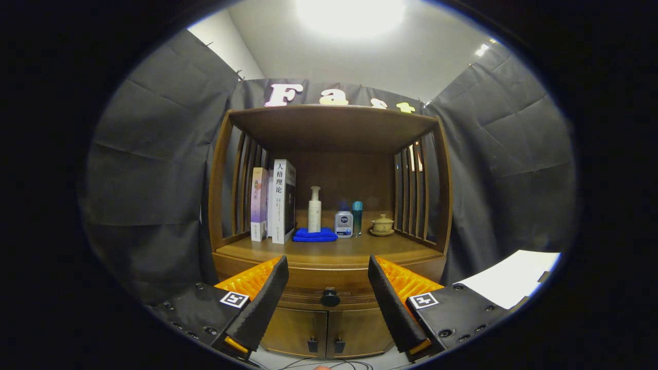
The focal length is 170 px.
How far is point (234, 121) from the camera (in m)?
0.368
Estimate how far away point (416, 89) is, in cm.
155.3
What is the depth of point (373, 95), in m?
1.360
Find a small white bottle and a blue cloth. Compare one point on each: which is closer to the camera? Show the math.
Small white bottle: pixel (314, 203), depth: about 55.2 cm
Blue cloth: pixel (325, 235), depth: about 48.9 cm
Depths: 48.9 < 55.2
Closer: blue cloth
